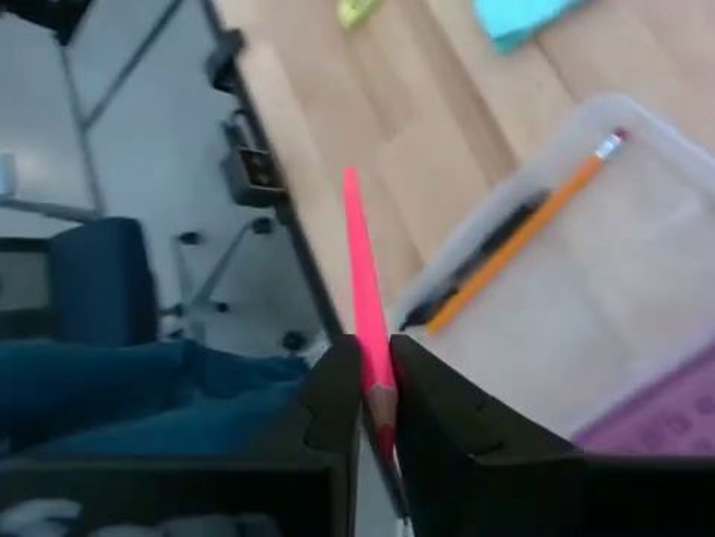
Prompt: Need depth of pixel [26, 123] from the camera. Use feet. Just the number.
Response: 8.9

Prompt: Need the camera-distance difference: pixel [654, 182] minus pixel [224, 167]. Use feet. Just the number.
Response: -0.4

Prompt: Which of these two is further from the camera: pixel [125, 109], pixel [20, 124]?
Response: pixel [20, 124]

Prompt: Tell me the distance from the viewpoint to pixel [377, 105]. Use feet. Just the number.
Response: 1.3

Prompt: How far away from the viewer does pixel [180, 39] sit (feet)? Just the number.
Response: 6.1

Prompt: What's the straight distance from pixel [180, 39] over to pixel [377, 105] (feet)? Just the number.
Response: 6.0

